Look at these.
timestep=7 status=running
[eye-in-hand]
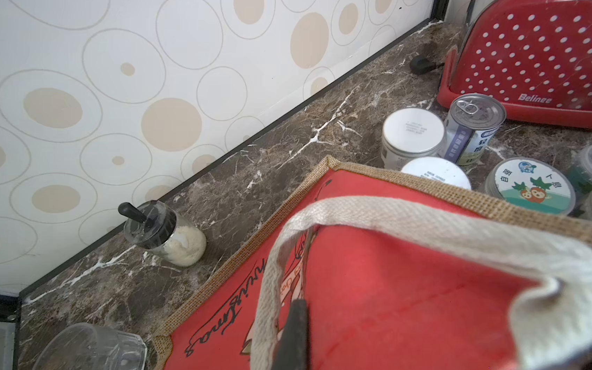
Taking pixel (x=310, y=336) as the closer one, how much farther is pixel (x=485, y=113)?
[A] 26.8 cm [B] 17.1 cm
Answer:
A
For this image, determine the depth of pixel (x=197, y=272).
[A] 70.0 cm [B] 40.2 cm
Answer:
B
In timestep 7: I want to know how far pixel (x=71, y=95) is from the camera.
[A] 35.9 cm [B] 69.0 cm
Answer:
A
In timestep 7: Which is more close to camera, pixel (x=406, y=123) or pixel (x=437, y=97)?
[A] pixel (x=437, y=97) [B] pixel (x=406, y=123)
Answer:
B
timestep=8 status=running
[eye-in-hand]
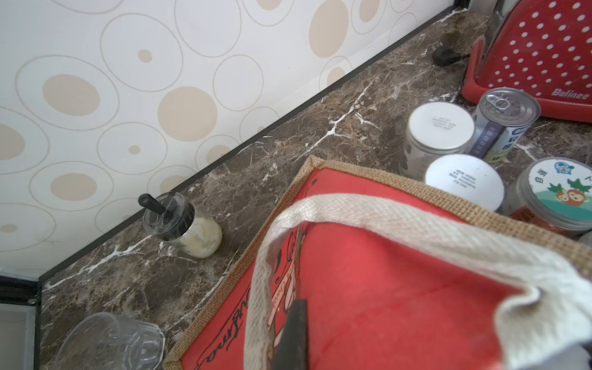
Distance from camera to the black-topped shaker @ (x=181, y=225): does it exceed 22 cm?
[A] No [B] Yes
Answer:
B
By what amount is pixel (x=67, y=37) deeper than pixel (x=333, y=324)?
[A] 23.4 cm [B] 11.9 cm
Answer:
A
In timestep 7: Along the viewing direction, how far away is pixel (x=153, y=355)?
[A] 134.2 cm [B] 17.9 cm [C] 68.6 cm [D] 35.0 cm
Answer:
D
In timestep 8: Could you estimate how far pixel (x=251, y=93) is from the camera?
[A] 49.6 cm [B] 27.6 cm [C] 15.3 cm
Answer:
A
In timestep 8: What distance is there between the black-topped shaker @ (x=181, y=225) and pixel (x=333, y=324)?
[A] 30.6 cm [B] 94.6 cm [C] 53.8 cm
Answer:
A
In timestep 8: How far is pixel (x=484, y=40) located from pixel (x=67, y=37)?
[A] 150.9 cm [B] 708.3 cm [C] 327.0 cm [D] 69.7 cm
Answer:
D
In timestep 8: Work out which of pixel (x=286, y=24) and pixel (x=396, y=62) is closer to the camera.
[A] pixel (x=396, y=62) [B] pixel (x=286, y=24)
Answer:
B
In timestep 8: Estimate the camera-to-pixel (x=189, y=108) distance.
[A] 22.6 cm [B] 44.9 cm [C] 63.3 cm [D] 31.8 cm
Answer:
B
